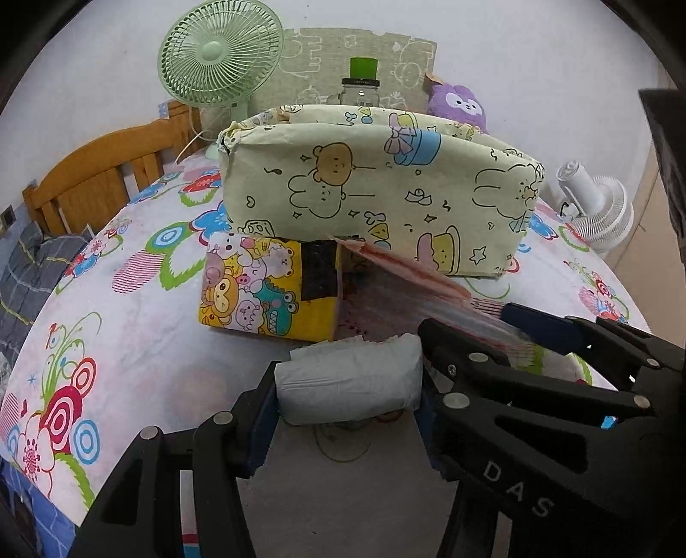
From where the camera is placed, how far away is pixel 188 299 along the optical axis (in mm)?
157

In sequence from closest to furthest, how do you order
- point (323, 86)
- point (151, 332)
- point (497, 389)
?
point (497, 389) < point (151, 332) < point (323, 86)

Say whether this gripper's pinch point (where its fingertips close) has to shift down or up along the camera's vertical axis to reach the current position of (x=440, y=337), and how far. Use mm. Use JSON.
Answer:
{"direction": "up", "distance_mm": 19}

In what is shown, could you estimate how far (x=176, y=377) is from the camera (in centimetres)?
11.7

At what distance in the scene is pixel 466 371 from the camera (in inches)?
3.01

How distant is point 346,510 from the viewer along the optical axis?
0.268 ft

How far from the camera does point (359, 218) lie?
0.142 metres

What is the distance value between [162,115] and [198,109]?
0.112 m

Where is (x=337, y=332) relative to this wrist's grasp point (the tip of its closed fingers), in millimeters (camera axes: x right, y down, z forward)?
(-4, -17, 12)

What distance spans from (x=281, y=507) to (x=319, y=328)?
84mm

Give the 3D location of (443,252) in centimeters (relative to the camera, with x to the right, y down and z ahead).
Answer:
(6.3, -3.1, 16.1)

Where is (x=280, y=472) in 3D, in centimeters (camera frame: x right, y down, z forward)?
(-2.8, 7.2, 9.2)

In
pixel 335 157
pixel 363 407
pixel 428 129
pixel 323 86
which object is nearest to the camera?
pixel 363 407

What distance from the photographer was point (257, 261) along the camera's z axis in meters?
0.125

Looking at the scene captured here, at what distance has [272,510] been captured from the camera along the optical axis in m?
0.079

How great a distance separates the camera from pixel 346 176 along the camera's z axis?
0.403 feet

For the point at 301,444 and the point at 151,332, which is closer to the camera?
the point at 301,444

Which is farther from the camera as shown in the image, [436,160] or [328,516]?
[436,160]

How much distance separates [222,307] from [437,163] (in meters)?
0.133

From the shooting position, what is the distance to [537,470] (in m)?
0.034

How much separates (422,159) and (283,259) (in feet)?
0.283

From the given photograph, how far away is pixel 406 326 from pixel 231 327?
0.095 meters

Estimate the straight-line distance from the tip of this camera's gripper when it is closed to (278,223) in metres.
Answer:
0.086

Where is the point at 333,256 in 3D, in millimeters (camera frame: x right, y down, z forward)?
(-6, -21, 123)

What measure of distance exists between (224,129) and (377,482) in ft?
2.302

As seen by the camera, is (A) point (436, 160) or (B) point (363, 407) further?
(A) point (436, 160)

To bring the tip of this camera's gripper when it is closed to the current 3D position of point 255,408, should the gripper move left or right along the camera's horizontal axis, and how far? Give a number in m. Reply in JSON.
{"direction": "left", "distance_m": 0.031}
